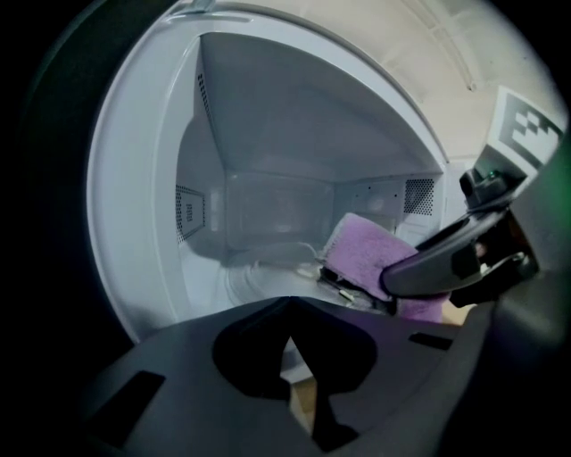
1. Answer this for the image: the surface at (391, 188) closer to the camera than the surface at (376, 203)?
yes
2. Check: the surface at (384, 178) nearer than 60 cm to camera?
yes
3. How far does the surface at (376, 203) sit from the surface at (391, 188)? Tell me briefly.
Roughly 4.9 cm in a straight line.
